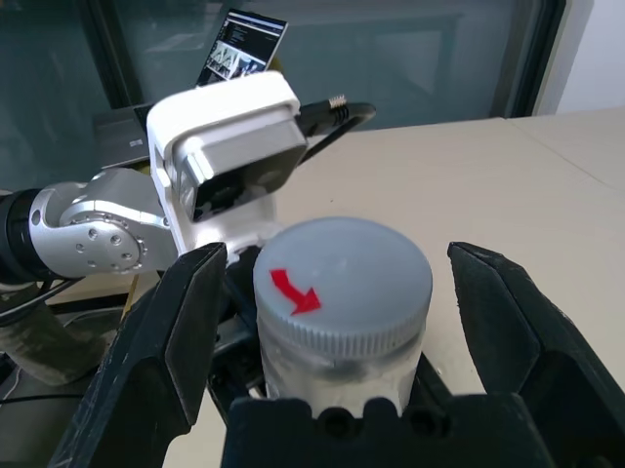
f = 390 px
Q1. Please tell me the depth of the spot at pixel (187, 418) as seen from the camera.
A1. The spot at pixel (187, 418) has a depth from the camera of 3.3in.

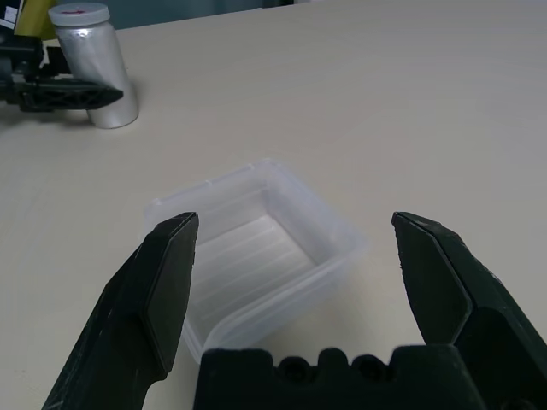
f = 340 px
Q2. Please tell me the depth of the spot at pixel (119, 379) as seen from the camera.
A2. The spot at pixel (119, 379) has a depth from the camera of 2.8in.

